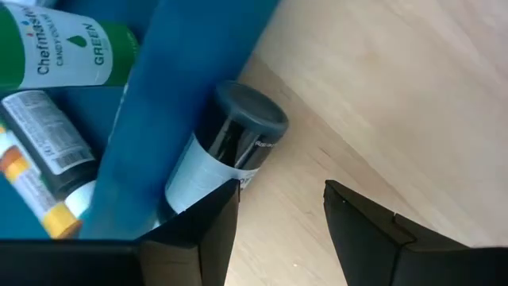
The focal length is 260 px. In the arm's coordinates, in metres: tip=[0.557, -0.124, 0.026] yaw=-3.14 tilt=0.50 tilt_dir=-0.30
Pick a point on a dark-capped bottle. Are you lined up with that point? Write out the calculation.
Dark-capped bottle: at (226, 147)
Going straight down, the gripper lands at: (297, 175)
Gap right in the image: about -0.020 m
Gap up in the image: about 0.019 m
Image right, in the arm's axes = (cos(yaw), sin(yaw)) = (cos(-3.14), sin(-3.14)) = (-1.000, -0.002)
Image up, in the arm's axes = (-sin(yaw), cos(yaw)) = (0.002, -1.000)
Move = gap right * image right + gap up * image up = -0.020 * (-1.000, -0.002) + 0.019 * (0.002, -1.000) = (0.020, -0.019) m
New position = tip + move = (0.557, -0.124) + (0.020, -0.019) = (0.577, -0.143) m
Length of the move = sqrt(0.020^2 + (-0.019)^2) = 0.028 m
Lined up (within 0.02 m)? 0.028 >= 0.02, so no
